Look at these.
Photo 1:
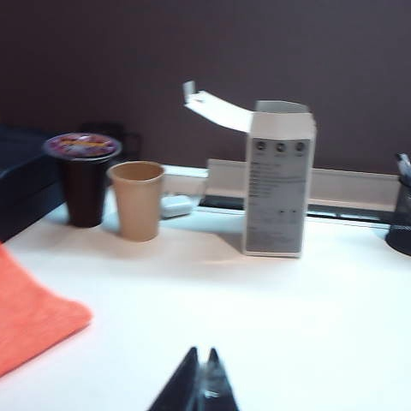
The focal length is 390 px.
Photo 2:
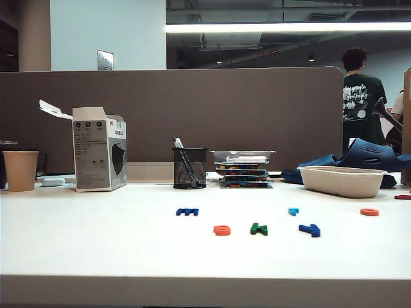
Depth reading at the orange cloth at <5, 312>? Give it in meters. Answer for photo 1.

~0.377m

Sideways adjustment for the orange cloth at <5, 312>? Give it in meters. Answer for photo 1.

left 0.220m

